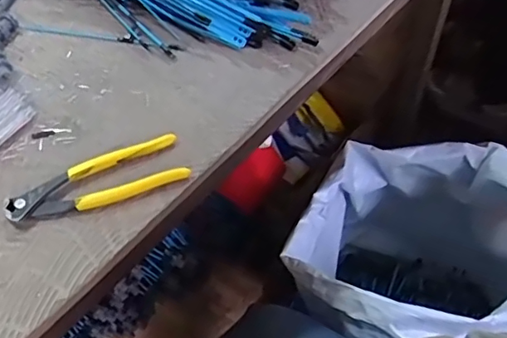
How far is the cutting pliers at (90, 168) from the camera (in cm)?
51.3
